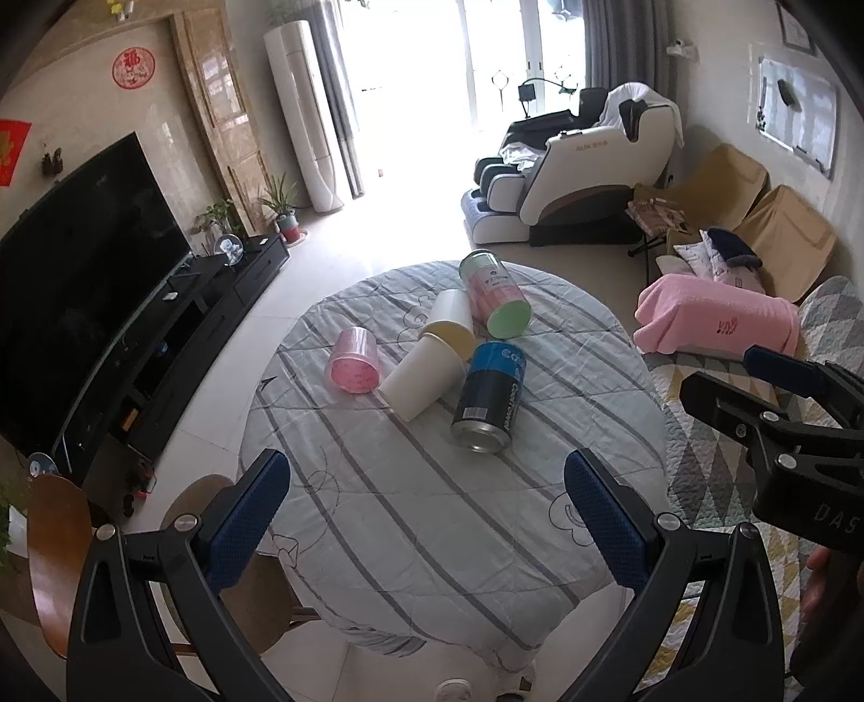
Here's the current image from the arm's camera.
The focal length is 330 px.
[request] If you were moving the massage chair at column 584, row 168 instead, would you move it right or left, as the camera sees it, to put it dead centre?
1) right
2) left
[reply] 2)
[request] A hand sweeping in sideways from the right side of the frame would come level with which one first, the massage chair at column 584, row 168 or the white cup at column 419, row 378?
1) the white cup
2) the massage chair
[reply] 2)
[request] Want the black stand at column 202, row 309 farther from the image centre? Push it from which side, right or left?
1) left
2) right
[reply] 2)
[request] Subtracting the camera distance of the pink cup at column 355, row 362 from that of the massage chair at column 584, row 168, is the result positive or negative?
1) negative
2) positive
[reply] 2)
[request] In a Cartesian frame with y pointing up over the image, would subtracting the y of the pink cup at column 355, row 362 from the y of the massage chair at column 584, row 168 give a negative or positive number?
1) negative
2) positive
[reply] 2)
